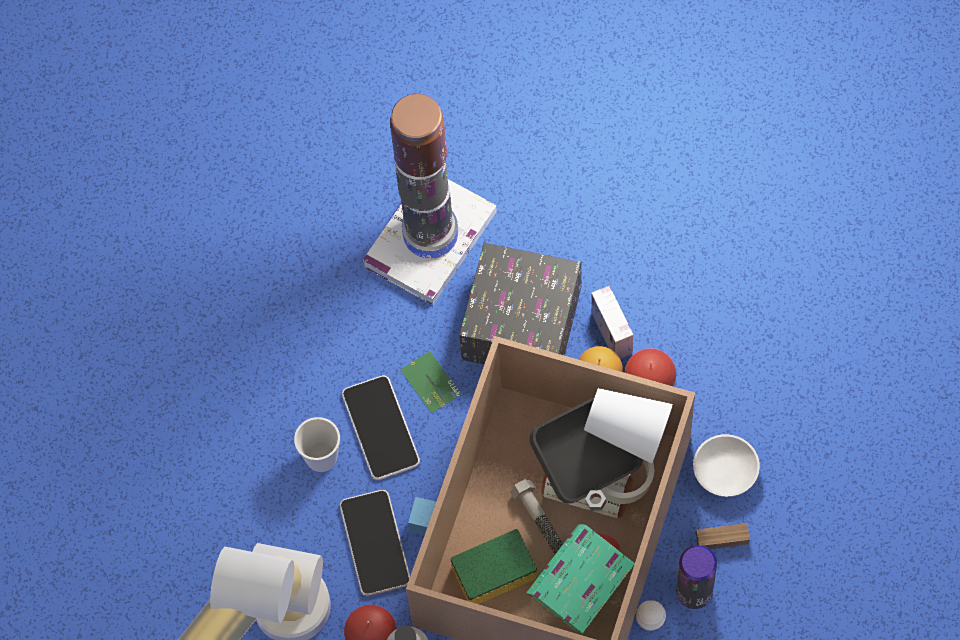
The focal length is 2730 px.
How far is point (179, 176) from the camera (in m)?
4.240
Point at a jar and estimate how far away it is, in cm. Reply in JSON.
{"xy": [418, 135], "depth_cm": 380.3}
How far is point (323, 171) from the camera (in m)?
4.235
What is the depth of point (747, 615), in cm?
392.1
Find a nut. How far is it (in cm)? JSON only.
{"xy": [592, 496], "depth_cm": 387.0}
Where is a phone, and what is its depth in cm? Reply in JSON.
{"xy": [375, 543], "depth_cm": 397.5}
